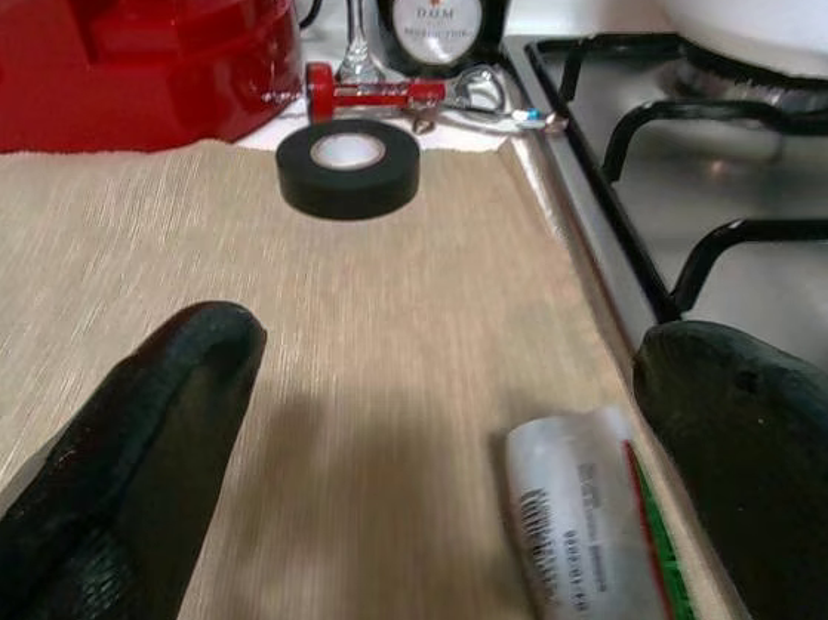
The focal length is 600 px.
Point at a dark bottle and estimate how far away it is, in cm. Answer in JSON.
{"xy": [440, 3], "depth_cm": 34.1}
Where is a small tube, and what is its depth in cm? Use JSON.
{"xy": [588, 527], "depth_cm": 13.7}
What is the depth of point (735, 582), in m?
0.080
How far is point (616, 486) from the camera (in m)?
0.144
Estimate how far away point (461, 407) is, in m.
0.187
